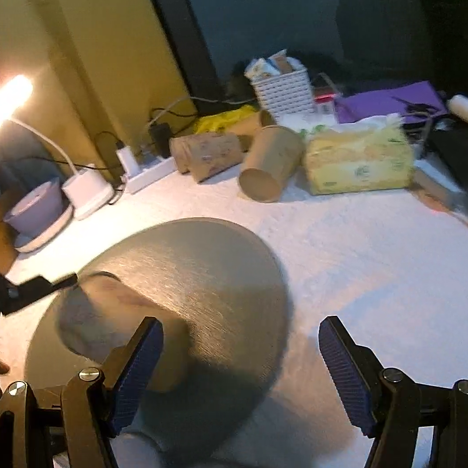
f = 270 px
How wide must the gripper open to fit around the brown paper cup at (277, 148)?
6 cm.
What distance separates the brown paper cup at (277, 148) from the camera?
30 cm.
